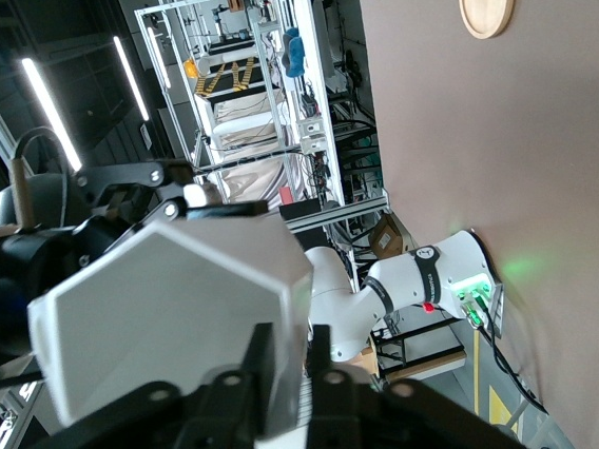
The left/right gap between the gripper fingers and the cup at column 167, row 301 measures 48 mm left.
